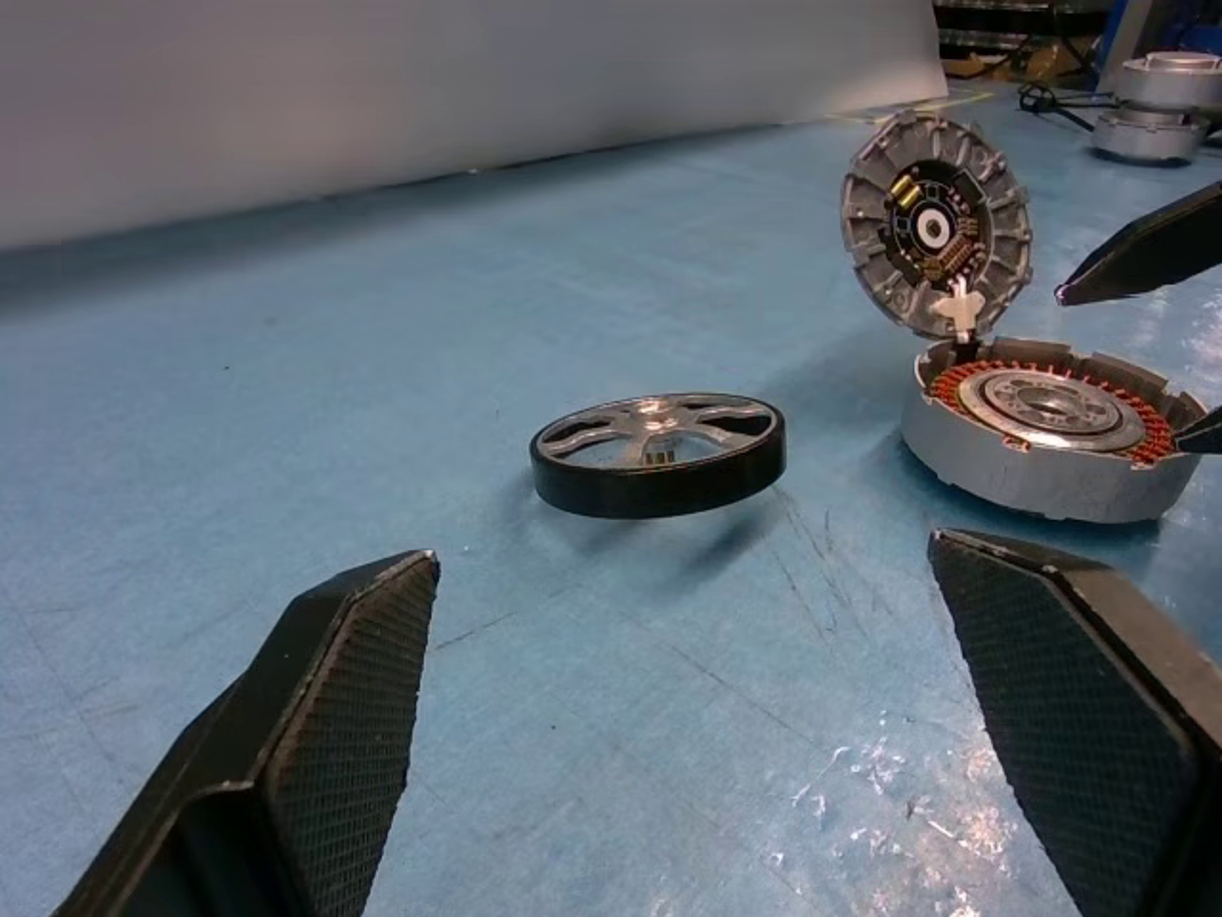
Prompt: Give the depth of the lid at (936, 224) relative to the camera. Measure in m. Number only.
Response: 0.292

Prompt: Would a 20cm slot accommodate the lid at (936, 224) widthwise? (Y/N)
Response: Y

